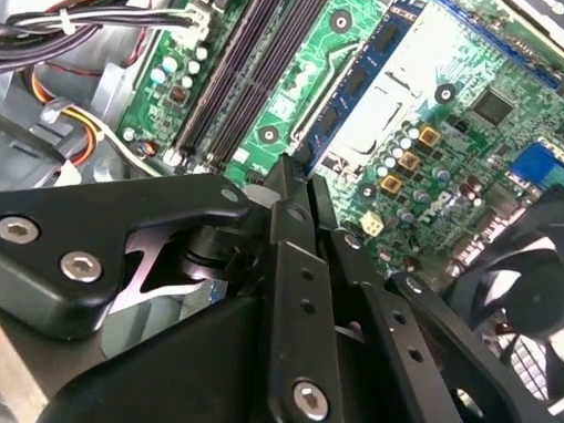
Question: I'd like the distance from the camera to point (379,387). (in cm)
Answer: Around 8.0 centimetres.

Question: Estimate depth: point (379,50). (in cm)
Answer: 16.0 centimetres from the camera.

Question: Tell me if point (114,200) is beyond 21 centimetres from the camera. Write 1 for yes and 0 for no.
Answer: 0

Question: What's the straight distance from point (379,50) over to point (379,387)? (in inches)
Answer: Looks like 4.8 inches.

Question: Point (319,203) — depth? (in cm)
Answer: Approximately 14.2 centimetres.

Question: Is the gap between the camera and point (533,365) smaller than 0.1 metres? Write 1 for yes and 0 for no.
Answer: 0

